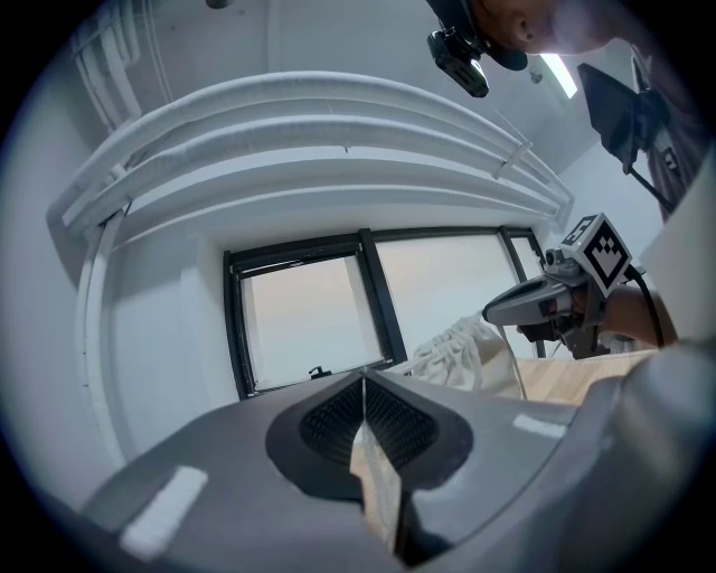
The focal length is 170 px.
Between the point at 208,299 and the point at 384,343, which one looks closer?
the point at 208,299

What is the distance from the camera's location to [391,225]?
1.062m

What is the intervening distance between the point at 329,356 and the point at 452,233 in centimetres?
132.7

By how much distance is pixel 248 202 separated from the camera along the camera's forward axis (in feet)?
2.298

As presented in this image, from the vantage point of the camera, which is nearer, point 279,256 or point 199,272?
point 199,272

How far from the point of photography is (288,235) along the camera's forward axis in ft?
2.938

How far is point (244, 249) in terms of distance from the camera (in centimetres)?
87.8

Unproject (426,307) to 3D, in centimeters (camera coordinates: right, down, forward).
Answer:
(46.2, 10.9, 107.3)

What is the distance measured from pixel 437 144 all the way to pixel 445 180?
1.151ft

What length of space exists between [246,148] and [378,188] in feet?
2.223

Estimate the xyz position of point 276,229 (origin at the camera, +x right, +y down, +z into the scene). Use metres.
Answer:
(-0.426, -0.324, 0.823)

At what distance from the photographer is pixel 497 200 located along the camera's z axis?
1.145 meters

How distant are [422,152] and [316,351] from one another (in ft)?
4.020

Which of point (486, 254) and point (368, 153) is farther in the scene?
point (486, 254)

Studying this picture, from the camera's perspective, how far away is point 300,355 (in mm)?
866

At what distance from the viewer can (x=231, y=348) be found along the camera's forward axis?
74.0cm

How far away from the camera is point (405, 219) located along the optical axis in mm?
1029

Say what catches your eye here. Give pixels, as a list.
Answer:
- bag (457,354)
- beige cord (378,484)
